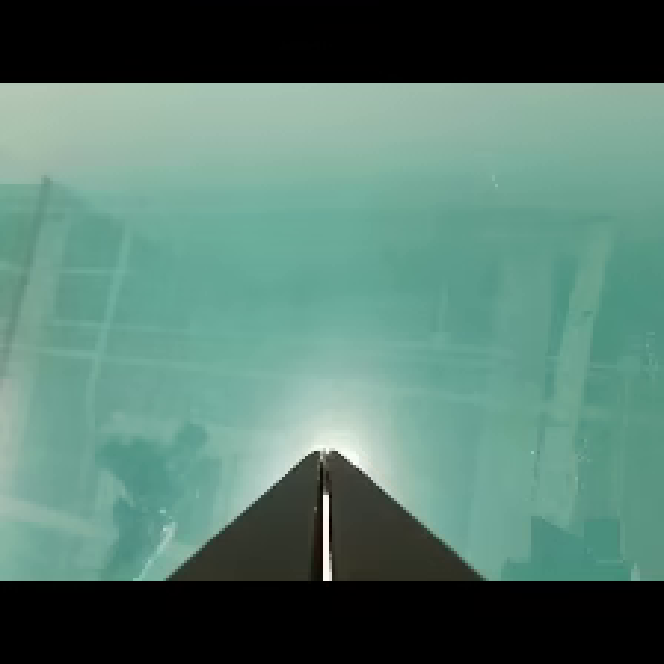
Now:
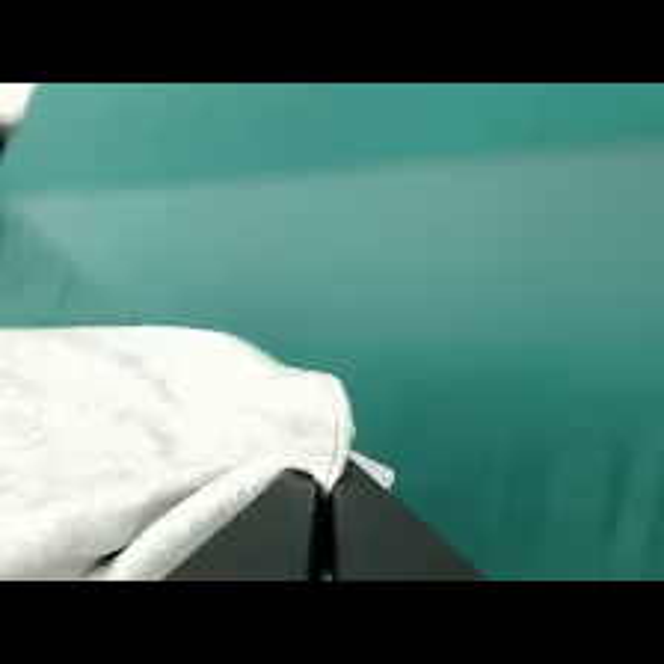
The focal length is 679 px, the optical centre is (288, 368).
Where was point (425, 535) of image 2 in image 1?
on the gripper
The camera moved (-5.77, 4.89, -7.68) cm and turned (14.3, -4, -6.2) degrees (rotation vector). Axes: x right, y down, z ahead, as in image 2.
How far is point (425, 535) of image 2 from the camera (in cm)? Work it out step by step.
In image 1: it moves with the camera, so can't triangulate
Estimated depth ≈ 11.7 cm
